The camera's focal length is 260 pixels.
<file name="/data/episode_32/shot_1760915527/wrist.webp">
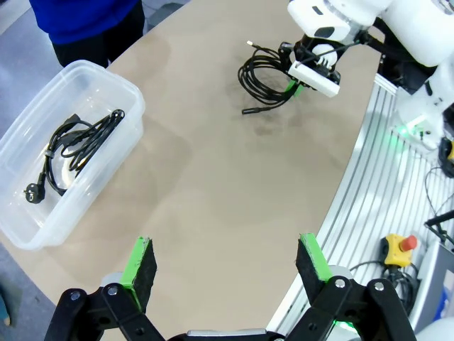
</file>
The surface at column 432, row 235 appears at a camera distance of six hundred twenty-five millimetres.
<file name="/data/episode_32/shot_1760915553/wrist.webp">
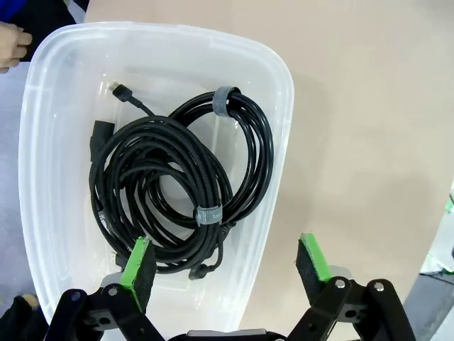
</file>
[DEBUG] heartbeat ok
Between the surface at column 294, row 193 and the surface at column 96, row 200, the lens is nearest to the surface at column 96, row 200.
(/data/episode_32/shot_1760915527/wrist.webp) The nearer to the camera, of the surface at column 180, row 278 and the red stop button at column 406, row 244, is the surface at column 180, row 278.
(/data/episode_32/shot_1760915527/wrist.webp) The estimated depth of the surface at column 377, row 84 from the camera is eight hundred eighteen millimetres.
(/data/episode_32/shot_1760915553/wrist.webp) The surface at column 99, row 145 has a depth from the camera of two hundred forty-three millimetres.
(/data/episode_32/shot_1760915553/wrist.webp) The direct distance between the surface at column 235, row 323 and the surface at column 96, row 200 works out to one hundred eighty-nine millimetres.
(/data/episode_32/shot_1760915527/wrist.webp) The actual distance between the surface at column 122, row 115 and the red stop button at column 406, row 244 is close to six hundred ninety-four millimetres.
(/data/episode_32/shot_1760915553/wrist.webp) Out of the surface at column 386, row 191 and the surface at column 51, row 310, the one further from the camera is the surface at column 386, row 191.
